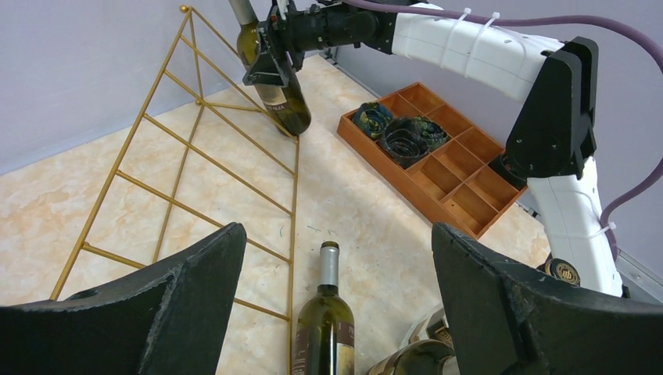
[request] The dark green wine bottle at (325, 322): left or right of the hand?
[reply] Left
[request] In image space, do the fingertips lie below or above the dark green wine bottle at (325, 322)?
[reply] Above
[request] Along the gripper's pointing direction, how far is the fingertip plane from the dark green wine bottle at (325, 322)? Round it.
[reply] 6 cm
